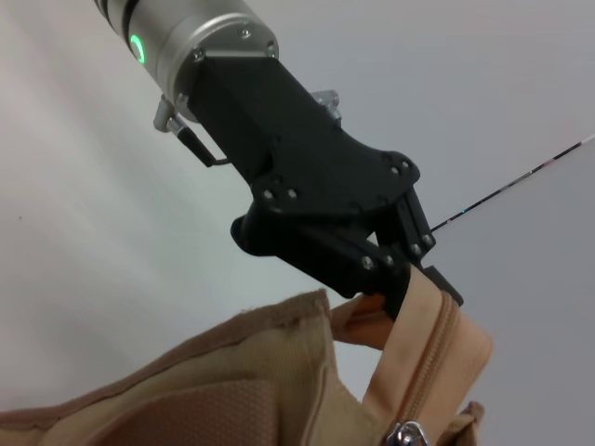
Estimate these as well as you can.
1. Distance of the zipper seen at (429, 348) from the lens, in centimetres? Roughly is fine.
16
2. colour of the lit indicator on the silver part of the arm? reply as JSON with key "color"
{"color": "green"}
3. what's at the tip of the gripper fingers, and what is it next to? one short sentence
A tan strip of fabric with a zipper is at the fingertips, next to the brown fabric panel.
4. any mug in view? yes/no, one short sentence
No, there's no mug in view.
